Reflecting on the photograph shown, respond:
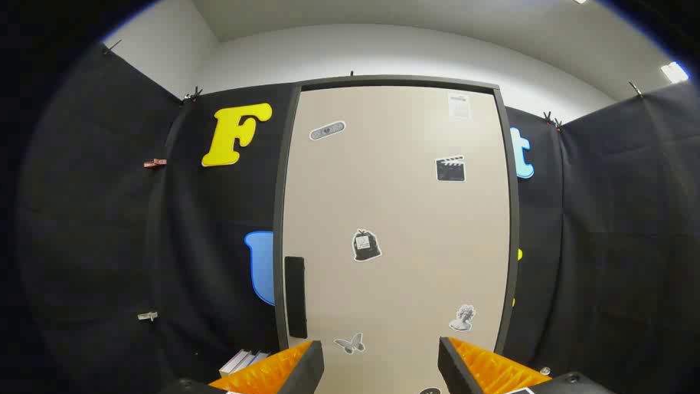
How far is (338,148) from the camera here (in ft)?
1.278

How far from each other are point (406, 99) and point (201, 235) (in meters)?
0.833

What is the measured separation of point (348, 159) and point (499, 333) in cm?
40.0

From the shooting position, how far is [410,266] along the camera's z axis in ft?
1.105

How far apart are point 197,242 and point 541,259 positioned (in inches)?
52.95

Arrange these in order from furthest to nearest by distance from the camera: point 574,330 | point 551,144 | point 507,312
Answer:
point 551,144, point 574,330, point 507,312

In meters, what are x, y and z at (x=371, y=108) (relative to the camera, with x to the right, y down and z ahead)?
(0.032, -0.171, 0.397)

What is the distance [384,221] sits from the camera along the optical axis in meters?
0.355

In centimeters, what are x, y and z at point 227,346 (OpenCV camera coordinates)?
(-49.4, 60.6, 70.4)

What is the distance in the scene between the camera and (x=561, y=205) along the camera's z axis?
793 mm

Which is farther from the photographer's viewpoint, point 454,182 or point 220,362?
point 220,362

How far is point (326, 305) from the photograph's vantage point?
347mm

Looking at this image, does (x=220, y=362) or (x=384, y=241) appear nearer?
(x=384, y=241)

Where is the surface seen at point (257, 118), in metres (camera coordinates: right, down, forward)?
(-0.391, -0.389, 0.968)

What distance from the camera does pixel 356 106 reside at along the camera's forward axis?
0.402m

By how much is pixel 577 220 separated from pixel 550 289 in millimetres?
358

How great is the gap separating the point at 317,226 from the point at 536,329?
1073 millimetres

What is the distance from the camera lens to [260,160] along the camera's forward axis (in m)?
0.924

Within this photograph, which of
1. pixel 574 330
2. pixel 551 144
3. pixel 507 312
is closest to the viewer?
pixel 507 312

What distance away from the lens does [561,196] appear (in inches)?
31.41

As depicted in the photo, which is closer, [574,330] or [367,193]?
[367,193]

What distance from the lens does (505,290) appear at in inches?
11.80

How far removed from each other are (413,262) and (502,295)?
0.508 ft
